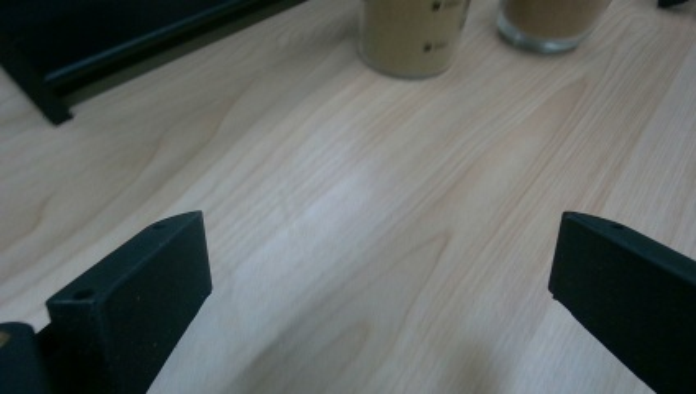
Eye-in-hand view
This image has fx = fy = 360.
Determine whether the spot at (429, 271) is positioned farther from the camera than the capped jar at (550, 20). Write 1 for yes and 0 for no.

0

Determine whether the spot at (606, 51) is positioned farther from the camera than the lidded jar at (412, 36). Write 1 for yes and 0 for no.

1

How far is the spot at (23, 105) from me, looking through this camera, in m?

0.181 m.

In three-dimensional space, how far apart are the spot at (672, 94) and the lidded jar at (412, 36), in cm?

15.0 cm.

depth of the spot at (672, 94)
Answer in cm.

19.6 cm.

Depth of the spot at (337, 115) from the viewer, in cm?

18.0 cm.

